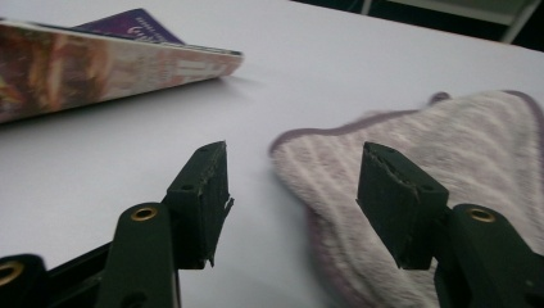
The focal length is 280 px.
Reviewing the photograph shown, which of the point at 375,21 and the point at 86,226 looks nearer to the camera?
the point at 86,226

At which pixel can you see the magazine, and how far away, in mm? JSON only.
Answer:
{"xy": [109, 63], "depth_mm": 183}

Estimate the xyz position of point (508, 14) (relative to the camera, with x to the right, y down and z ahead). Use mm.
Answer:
(1170, -686, 1369)

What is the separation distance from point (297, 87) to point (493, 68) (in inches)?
8.71

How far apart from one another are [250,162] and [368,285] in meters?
0.10

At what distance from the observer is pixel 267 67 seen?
0.28 m

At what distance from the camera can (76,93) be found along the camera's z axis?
18.7 cm

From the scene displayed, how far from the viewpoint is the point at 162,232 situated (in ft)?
0.20

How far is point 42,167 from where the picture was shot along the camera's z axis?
18.4cm

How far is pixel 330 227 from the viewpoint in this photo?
0.15m

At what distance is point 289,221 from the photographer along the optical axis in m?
0.17

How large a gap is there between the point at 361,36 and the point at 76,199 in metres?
0.33

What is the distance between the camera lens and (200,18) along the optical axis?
346 mm

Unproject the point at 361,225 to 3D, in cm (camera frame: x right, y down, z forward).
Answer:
(4.5, 3.6, 13.9)

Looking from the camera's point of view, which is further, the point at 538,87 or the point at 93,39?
the point at 538,87

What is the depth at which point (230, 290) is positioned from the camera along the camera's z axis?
139 millimetres

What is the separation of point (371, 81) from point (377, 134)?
9.1 centimetres

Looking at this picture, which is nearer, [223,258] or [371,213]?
[371,213]
